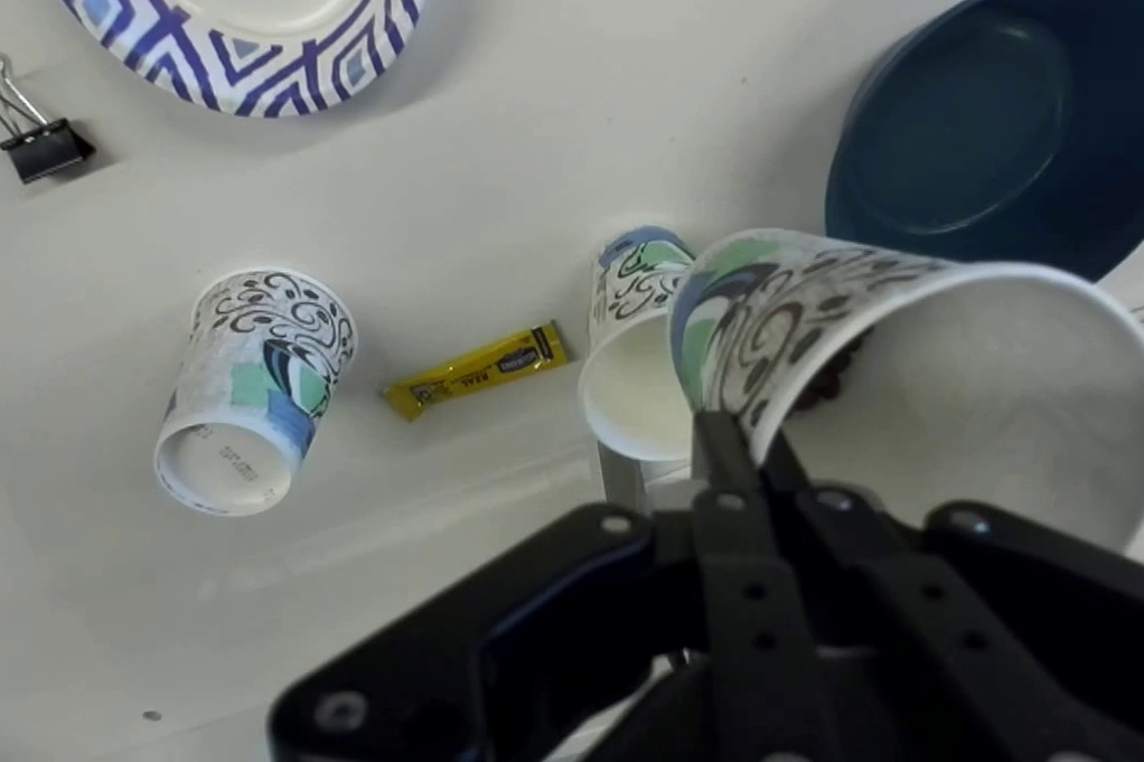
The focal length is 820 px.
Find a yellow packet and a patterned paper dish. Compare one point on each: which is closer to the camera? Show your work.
Yellow packet: pixel (524, 355), depth ≈ 48.2 cm
Patterned paper dish: pixel (260, 55), depth ≈ 36.2 cm
Compare the depths: 36.2 < 48.2
Closer: patterned paper dish
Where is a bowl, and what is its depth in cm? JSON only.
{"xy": [1027, 116], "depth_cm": 43.2}
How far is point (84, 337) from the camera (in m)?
0.45
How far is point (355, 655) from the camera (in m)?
0.10
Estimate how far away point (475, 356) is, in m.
0.48
